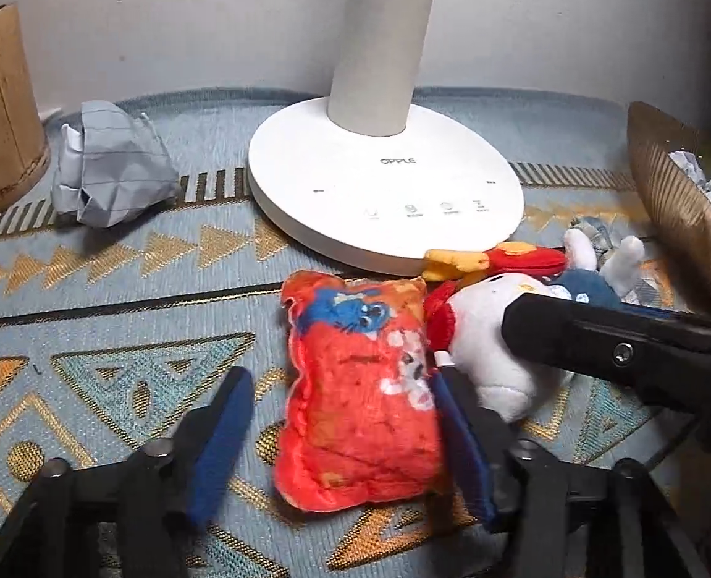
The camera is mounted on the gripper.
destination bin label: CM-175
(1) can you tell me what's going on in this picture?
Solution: a gripper is reaching around a small red plush pillow on a patterned blue cloth, with a white plush toy, crumpled paper and a white round stand nearby.
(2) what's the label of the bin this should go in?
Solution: CM-175
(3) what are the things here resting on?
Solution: a patterned blue-grey cloth
(4) which one is more distant the patterned mat near (36, 309) or the red plush pillow near (363, 408)
Solution: The patterned mat is farther.
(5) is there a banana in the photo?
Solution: no, there's no banana in view.
